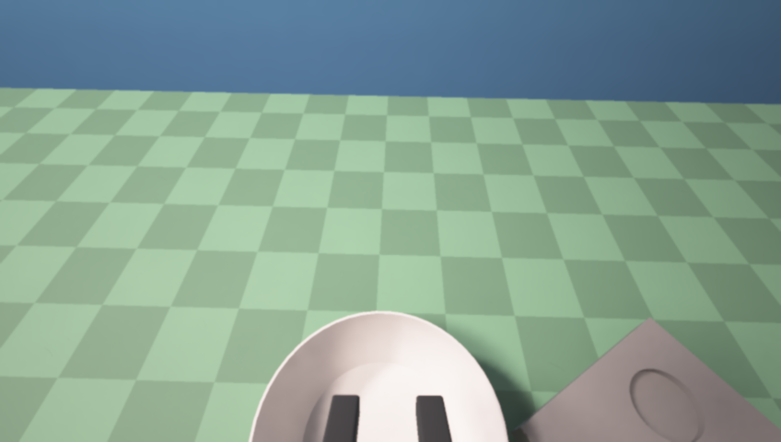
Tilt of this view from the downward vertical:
40 degrees
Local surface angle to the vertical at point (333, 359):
27 degrees
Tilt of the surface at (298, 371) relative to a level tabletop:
74 degrees
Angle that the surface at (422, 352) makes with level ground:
65 degrees
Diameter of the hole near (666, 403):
3.7 centimeters
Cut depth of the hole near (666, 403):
0.5 centimeters
